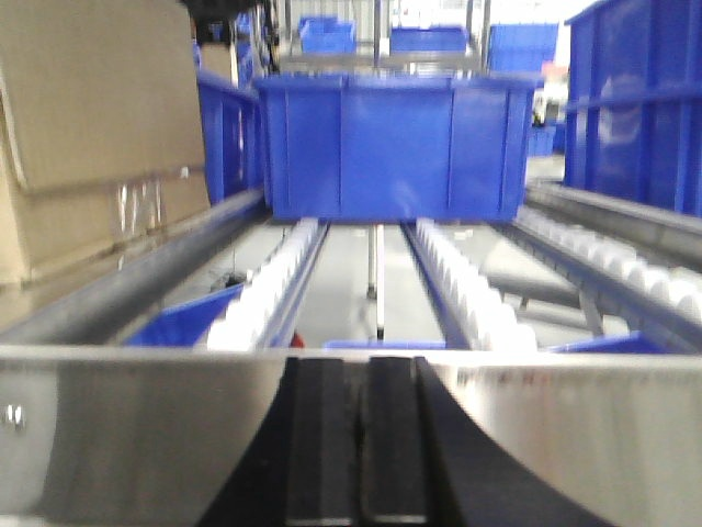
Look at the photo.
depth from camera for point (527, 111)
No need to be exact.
Close to 67 cm.

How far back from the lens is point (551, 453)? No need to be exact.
Its depth is about 21 cm.

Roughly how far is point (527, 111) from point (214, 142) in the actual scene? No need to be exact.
About 39 cm.

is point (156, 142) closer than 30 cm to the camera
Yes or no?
No

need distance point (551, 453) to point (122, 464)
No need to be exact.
It's about 17 cm.

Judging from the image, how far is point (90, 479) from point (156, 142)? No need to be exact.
Around 37 cm.

